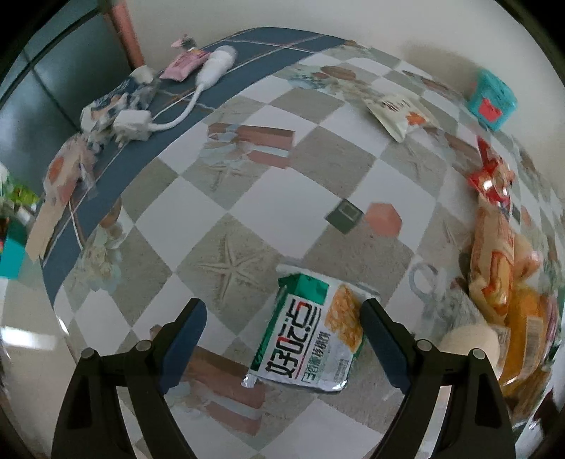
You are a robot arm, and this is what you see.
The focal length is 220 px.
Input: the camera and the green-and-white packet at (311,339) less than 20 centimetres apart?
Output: Yes.
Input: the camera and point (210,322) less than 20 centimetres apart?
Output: Yes.
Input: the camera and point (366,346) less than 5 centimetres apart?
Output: No.
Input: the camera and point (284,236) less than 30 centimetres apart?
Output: Yes.
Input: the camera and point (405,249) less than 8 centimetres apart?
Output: No.
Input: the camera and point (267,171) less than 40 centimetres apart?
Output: Yes.
